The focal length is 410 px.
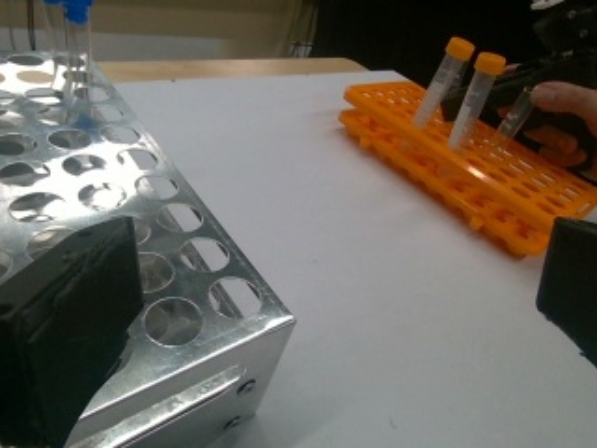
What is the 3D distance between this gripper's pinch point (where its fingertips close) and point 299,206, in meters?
0.215

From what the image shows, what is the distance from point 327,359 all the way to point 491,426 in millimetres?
95

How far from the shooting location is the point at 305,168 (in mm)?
371

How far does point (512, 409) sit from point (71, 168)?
263 mm

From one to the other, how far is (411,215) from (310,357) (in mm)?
182

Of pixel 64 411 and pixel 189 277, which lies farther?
pixel 189 277

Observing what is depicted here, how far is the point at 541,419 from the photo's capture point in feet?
0.755

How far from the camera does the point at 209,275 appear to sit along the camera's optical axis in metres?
0.153

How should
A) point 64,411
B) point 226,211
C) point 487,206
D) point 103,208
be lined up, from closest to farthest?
point 64,411
point 103,208
point 226,211
point 487,206

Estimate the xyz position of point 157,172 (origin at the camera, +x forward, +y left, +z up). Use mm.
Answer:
(193, 67, 24)

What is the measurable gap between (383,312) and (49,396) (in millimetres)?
224

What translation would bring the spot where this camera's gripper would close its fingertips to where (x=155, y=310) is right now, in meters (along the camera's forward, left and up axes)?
(0.024, 0.057, -0.027)

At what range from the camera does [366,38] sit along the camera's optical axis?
1.462 metres

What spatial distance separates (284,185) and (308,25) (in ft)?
5.708

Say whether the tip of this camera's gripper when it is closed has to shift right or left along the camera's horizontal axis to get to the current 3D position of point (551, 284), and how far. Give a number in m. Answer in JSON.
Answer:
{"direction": "right", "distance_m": 0.046}

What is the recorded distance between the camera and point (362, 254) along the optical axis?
0.300 metres

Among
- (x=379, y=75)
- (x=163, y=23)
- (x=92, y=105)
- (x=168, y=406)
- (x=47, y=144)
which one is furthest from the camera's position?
(x=163, y=23)

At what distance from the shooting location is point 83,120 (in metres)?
0.209

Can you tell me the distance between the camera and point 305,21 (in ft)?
5.991

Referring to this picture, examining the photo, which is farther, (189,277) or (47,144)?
(47,144)

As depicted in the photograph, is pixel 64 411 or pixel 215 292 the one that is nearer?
pixel 64 411

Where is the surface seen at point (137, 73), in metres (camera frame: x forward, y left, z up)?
(0.483, 0.194, 0.180)

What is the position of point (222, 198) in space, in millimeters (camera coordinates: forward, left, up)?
(308, 57, 19)

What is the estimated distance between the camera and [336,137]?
438 millimetres

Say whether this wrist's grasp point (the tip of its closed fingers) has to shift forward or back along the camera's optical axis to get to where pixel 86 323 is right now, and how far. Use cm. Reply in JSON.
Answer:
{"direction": "back", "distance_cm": 4.3}

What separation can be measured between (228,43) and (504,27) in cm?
111.2

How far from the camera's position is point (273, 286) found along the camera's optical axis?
25.5 centimetres
